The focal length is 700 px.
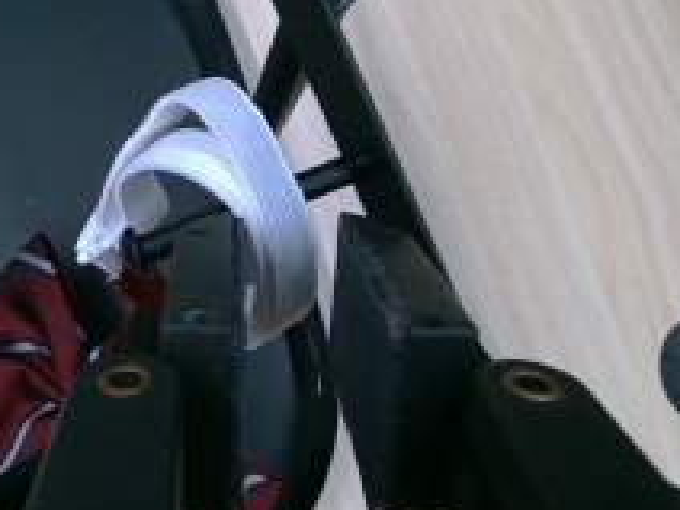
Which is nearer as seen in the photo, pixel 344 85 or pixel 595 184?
pixel 344 85

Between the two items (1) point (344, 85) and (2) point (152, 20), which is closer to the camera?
(1) point (344, 85)

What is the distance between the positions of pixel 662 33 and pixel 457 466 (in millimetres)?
330

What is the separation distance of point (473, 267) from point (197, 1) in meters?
0.16

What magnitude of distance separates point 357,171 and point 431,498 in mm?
41

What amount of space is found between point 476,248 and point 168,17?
16.6cm

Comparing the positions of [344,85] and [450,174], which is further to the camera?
[450,174]

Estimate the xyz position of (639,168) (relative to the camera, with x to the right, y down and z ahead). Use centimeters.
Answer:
(13.2, -4.0, 33.9)

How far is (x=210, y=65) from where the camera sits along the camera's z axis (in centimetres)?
29.0

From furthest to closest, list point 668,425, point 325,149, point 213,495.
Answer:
point 668,425 > point 325,149 > point 213,495

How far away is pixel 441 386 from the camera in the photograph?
0.07 metres

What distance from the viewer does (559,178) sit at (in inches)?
12.94

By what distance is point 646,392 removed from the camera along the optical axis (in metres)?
0.33

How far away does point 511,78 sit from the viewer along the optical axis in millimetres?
330

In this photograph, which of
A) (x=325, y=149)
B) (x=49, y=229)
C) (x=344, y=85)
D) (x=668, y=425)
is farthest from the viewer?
(x=668, y=425)

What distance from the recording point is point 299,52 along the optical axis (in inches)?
4.82

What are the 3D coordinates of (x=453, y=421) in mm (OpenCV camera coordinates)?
(11, 17, 77)

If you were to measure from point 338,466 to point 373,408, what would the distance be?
22.8 centimetres

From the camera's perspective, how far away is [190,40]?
0.29 m

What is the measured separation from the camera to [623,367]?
0.33m

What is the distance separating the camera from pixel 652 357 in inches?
12.93

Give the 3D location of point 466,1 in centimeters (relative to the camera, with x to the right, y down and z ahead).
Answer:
(5.7, -11.7, 32.9)
